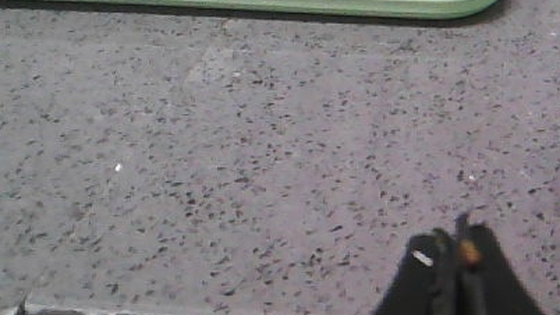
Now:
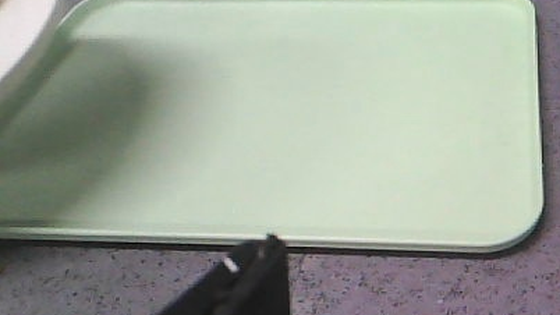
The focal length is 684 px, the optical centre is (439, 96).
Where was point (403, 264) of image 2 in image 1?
[345, 27]
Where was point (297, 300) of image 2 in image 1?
[215, 49]
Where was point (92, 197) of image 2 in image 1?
out of view
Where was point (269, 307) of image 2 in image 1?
on the gripper
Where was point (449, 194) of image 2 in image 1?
out of view
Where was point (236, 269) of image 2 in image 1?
on the gripper
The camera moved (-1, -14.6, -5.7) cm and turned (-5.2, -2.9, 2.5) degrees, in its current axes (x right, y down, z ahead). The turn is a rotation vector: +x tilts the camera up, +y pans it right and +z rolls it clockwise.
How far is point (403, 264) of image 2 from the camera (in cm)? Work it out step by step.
Match in image 1: (345, 27)
Lens distortion: small
Corrected for the turn = (345, 27) rotated by (5.2, 2.9, -2.5) degrees = (375, -32)
Disparity in y = -32 - 264 = -296 px
Pixels from centre = -32 - 96 = -128 px
Depth = (focal length * move down - pixels from centre * move ahead) / disparity = (684 * (-14.6) - (-128) * (-5.7)) / (-296) = (-9986.4 - 729.6) / (-296) = -10716 / (-296) = 36.2 cm
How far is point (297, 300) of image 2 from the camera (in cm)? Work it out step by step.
Match in image 1: (215, 49)
Lens distortion: small
Corrected for the turn = (215, 49) rotated by (5.2, 2.9, -2.5) degrees = (248, -4)
Disparity in y = -4 - 300 = -304 px
Pixels from centre = -4 - 96 = -100 px
Depth = (focal length * move down - pixels from centre * move ahead) / disparity = (684 * (-14.6) - (-100) * (-5.7)) / (-304) = (-9986.4 - 570) / (-304) = -10556.4 / (-304) = 34.7 cm
